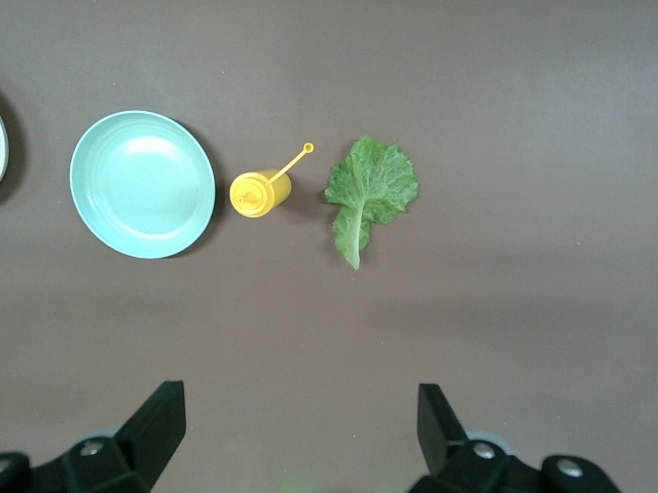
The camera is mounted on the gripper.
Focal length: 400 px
Q1. am i left of the green lettuce leaf
A1. yes

Q2. How far sideways must you move the gripper to be aligned with the yellow squeeze bottle?
A2. left 6.2 centimetres

Q3. Robot self-check: advance 19 centimetres in gripper direction; still short of the green lettuce leaf?
A3. yes

Q4. How far in the gripper's pointing direction does the yellow squeeze bottle lie beyond the fingertips?
A4. 25.3 centimetres

Q5. Using the camera on the wrist, should the hand be nudged up or down to point right at the yellow squeeze bottle?
A5. up

